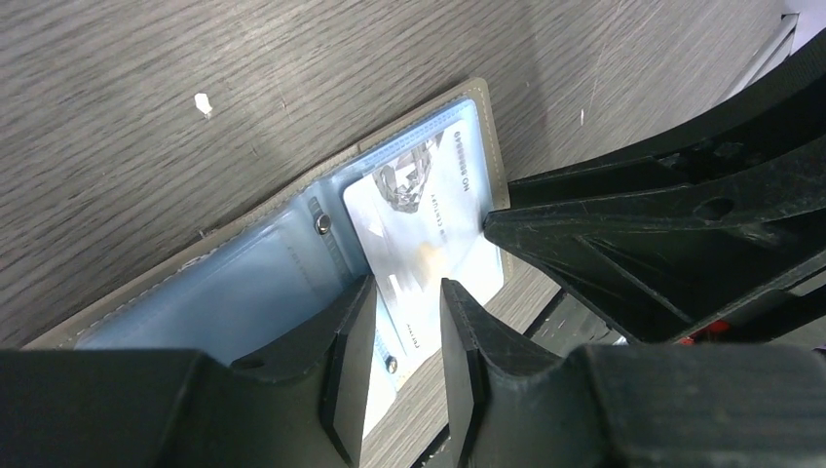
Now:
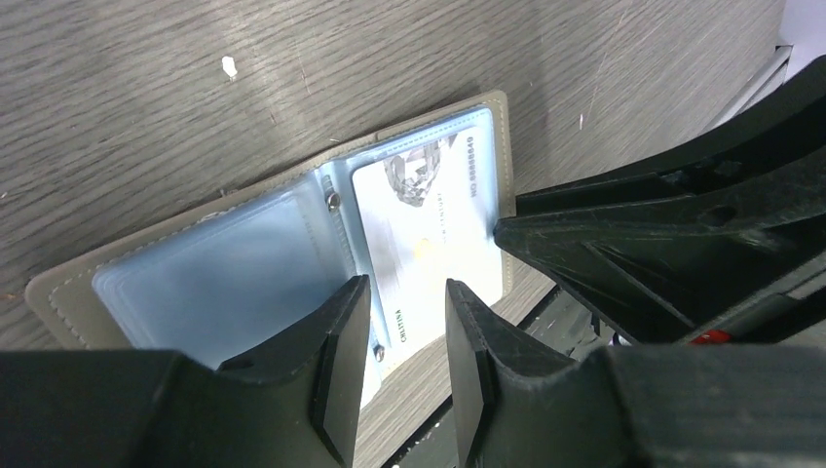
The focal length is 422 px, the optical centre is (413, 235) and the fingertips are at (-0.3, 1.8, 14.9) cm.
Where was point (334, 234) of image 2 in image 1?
[326, 257]
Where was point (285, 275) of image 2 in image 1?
[276, 312]
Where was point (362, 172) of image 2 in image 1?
[352, 188]
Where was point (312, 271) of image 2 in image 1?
[305, 301]
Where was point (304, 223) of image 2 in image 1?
[290, 255]
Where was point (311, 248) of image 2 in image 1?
[301, 278]
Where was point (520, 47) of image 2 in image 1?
[514, 47]
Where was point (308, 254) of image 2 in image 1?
[298, 286]
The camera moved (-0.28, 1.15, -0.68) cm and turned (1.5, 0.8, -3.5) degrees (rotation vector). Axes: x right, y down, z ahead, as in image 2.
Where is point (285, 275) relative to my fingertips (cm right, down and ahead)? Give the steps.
In image 1: (276, 312)
Lens distortion: small
Corrected for the turn = (276, 312) rotated by (-1.5, -0.8, 3.5) degrees = (264, 315)
Shift in y = 315 - 275 = 40 px
Pixels from centre = 315 - 235 = 80 px
Depth = (focal length × move down - pixels from centre × move ahead) / shift = (422 × 1.15 - 80 × (-0.68)) / 40 = (485.3 - (-54.4)) / 40 = 539.7 / 40 = 13.5 cm
Right of the camera = (x - centre x) × depth / focal length = (285 - 413) × 13.5 / 422 = -4.1 cm
Down from the camera = (y - centre y) × depth / focal length = (275 - 235) × 13.5 / 422 = 1.3 cm
From the fingertips = (right, down, depth) - fingertips = (-4.1, 1.3, 13.5) - (-0.3, 1.8, 14.9) = (-3.8, -0.5, -1.4) cm
Is that point where the fingertips would close? maybe
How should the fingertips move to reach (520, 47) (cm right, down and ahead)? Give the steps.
In image 1: (514, 47)
Lens distortion: small
Corrected for the turn = (514, 47) rotated by (-1.5, -0.8, 3.5) degrees = (517, 67)
Shift in y = 67 - 47 = 20 px
Pixels from centre = 67 - 235 = -168 px
Depth = (focal length × move down - pixels from centre × move ahead) / shift = (422 × 1.15 - (-168) × (-0.68)) / 20 = (485.3 - 114.24) / 20 = 371.06 / 20 = 18.6 cm
Right of the camera = (x - centre x) × depth / focal length = (520 - 413) × 18.6 / 422 = 4.7 cm
Down from the camera = (y - centre y) × depth / focal length = (47 - 235) × 18.6 / 422 = -8.3 cm
From the fingertips = (right, down, depth) - fingertips = (4.7, -8.3, 18.6) - (-0.3, 1.8, 14.9) = (5.0, -10.1, 3.7) cm
Is that point where the fingertips would close? no
